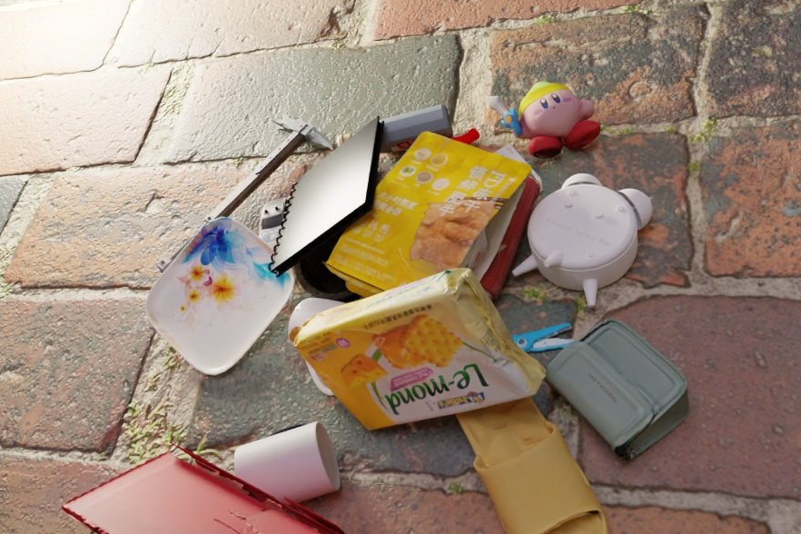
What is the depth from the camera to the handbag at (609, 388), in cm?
87.6
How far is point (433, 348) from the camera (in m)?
0.853
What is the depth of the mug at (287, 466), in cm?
94.6
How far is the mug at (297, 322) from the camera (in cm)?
102.0
